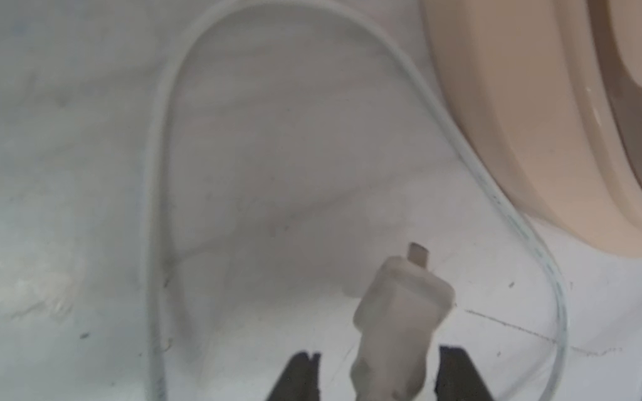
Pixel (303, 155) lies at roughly 4.5 inches from the camera.
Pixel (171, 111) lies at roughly 4.0 inches from the camera.
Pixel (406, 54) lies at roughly 4.4 inches from the camera.
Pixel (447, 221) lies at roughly 5.3 inches from the camera.
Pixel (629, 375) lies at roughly 7.6 inches from the camera.
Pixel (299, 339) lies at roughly 5.2 inches from the camera.
